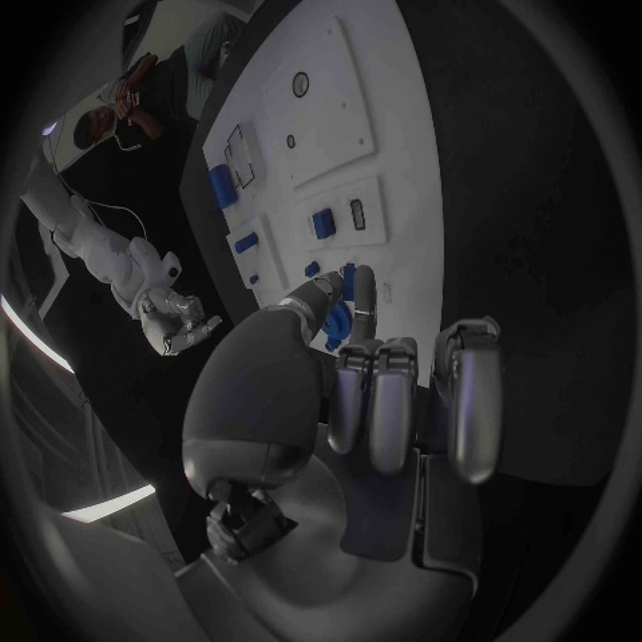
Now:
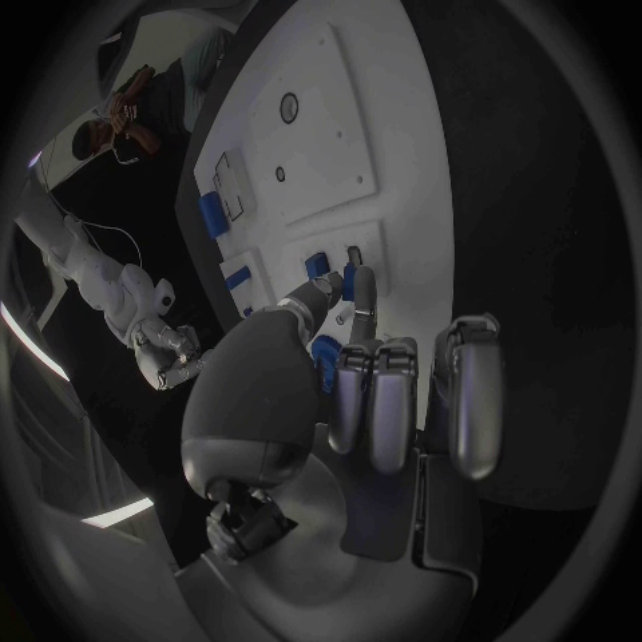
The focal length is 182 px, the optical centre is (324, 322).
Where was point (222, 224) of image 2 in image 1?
[231, 195]
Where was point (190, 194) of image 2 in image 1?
[197, 171]
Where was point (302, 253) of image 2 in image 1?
[309, 212]
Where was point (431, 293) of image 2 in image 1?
[425, 239]
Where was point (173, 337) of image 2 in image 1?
[180, 300]
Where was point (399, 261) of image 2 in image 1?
[395, 212]
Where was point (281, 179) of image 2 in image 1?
[291, 146]
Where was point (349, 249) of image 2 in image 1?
[352, 202]
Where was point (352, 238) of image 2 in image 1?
[354, 193]
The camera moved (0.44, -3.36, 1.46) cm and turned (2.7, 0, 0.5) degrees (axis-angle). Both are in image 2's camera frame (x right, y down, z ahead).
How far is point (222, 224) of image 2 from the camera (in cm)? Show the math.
Same point in image 1: (231, 195)
Lens distortion: too large to triangulate
Estimated depth ~ 24.2 cm
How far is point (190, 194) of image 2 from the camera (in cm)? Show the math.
Same point in image 1: (197, 171)
Lens distortion: too large to triangulate
Estimated depth ~ 31.6 cm
